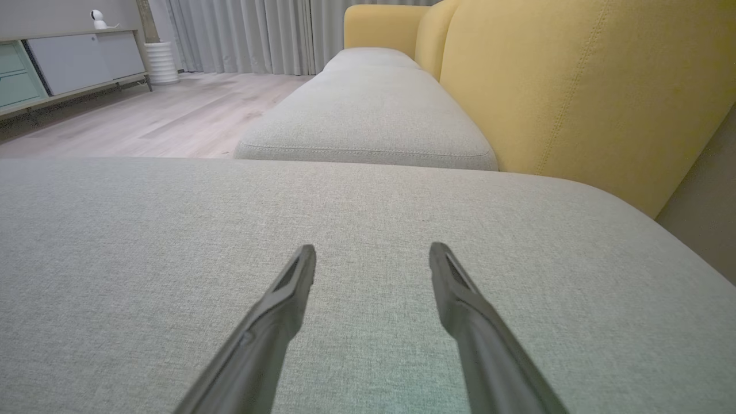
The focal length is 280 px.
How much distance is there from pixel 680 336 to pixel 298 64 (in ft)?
12.460

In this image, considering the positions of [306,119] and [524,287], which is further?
[306,119]

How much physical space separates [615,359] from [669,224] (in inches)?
22.10

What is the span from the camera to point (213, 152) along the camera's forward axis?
53.50 inches

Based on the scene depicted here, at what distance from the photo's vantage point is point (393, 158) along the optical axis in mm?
551

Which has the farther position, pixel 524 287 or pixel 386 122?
pixel 386 122

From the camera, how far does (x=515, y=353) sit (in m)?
0.061

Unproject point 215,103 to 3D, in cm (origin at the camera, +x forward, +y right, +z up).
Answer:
(213.7, -116.8, 96.5)

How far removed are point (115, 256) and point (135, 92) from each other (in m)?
3.174

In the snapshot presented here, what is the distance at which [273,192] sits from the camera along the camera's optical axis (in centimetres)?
29.9

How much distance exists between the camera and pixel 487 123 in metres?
0.699

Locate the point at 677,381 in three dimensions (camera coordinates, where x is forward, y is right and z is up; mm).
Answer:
(157, 184, -90)

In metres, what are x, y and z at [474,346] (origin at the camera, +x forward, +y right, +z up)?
(0.068, 0.026, -0.028)

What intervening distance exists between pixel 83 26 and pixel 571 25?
333.8cm

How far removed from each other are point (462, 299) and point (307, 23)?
12.364ft

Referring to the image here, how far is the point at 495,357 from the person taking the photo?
62 mm

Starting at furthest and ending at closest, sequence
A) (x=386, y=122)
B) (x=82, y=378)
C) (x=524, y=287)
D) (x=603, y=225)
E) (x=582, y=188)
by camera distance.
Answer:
(x=386, y=122) → (x=582, y=188) → (x=603, y=225) → (x=524, y=287) → (x=82, y=378)

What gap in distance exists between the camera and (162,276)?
19.7 cm

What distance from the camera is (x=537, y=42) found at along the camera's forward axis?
1.659ft

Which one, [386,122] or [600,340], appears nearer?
[600,340]

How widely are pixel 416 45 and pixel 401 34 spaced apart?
0.692 feet

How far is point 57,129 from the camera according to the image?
1618 mm

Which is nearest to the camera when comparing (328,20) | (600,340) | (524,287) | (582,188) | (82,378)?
(82,378)
